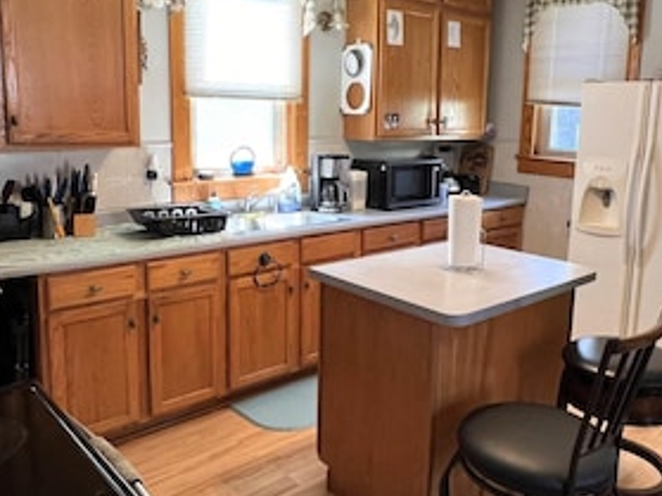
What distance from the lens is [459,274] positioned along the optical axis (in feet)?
7.21

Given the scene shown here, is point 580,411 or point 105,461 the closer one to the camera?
point 105,461

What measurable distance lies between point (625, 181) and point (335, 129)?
1.73 m

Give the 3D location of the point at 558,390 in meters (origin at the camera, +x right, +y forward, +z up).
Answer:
(0.81, 2.23, -0.50)

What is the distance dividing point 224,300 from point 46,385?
2.66ft

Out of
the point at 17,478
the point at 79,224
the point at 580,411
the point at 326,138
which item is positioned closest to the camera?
the point at 17,478

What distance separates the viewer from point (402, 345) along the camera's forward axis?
2023 mm

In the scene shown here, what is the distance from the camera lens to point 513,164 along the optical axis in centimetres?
441

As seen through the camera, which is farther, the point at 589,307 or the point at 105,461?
the point at 589,307

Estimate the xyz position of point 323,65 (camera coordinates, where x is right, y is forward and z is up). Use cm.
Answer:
(-4, 379, 113)

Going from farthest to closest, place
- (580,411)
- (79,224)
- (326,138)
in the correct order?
(326,138) > (79,224) > (580,411)

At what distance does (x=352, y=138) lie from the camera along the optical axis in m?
3.95

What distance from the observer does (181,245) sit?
9.14 ft

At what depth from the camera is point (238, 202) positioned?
357cm

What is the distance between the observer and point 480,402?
2.13 meters

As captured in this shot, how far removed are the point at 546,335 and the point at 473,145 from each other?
8.51 ft

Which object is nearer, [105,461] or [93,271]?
[105,461]

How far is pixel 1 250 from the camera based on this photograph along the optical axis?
102 inches

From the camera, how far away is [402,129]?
12.8 ft

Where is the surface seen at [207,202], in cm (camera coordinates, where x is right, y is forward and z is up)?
(-65, 333, 25)

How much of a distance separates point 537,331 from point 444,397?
0.49 metres

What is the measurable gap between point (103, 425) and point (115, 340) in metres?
0.37

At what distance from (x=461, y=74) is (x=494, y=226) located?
105 cm
